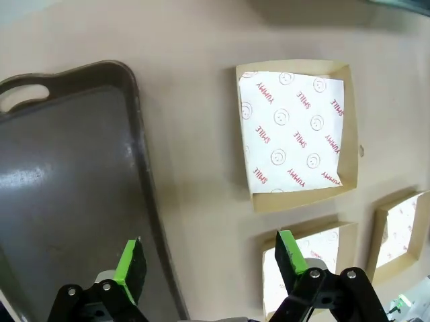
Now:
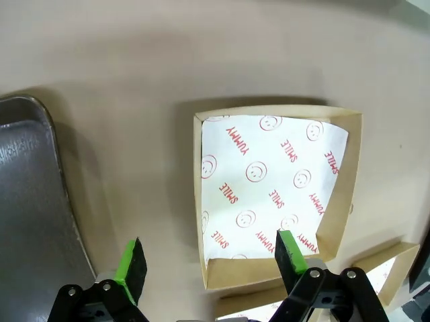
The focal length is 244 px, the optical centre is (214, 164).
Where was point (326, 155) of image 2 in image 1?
[331, 102]
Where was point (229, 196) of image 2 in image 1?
[263, 136]
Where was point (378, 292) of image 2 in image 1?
[406, 248]
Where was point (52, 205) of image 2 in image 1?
[121, 152]
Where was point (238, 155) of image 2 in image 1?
[267, 103]
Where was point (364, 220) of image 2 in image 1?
[376, 163]
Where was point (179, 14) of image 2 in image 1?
[215, 11]
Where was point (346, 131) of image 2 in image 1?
[341, 80]
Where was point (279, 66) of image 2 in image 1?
[286, 41]
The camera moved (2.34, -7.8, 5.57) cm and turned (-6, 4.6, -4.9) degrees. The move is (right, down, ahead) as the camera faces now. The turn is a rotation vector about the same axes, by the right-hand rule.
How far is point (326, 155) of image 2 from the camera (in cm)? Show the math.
Same point in image 1: (331, 102)
Lens distortion: too large to triangulate
Depth by eye ≈ 19.9 cm
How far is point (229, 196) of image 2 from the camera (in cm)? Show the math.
Same point in image 1: (263, 136)
Lens distortion: small
Without the rotation = (263, 136) rotated by (6, -4.6, 4.9) degrees = (247, 114)
Shift in y = 114 - 196 = -82 px
Pixels from centre = 114 - 164 = -50 px
Depth = (focal length × move down - pixels from centre × move ahead) / shift = (244 × (-7.8) - (-50) × 5.57) / (-82) = (-1903.2 - (-278.5)) / (-82) = -1624.7 / (-82) = 19.8 cm
